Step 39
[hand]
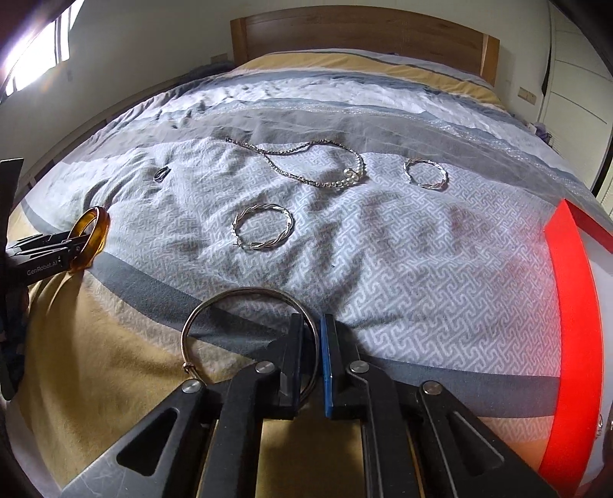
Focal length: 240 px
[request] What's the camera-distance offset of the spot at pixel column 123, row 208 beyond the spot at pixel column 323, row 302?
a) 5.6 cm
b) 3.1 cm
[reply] a
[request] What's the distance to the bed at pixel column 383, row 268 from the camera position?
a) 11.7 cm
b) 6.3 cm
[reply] a
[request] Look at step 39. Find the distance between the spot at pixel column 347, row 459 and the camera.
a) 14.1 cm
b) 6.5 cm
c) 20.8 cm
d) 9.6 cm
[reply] b
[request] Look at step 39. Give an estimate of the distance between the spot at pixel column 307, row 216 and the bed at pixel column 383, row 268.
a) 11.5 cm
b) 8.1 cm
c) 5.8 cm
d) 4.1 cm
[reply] c
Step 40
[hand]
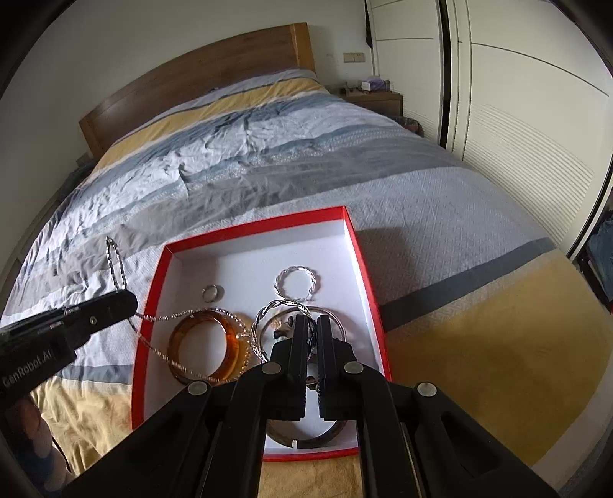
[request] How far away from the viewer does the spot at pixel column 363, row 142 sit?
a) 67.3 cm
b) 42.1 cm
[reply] b
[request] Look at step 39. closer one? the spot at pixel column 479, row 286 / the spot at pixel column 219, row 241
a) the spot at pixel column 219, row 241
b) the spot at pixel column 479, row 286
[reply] b
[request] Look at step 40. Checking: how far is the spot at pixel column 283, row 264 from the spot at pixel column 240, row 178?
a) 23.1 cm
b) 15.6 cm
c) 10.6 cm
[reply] a
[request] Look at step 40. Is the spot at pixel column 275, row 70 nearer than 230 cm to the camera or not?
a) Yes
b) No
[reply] a
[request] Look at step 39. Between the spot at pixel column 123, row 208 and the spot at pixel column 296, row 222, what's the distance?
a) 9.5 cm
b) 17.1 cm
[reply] b
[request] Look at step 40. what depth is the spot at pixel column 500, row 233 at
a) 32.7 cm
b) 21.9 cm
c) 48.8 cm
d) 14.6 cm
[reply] b
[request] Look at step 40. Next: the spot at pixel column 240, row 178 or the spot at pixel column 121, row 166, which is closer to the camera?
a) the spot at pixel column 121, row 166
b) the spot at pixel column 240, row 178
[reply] b
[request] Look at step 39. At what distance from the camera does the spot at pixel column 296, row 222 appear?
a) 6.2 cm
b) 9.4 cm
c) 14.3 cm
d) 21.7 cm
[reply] c
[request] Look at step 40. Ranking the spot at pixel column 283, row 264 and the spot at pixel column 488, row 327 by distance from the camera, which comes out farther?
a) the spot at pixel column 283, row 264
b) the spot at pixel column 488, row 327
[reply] a
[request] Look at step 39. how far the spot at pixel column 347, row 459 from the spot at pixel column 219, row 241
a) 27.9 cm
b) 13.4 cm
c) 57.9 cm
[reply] b
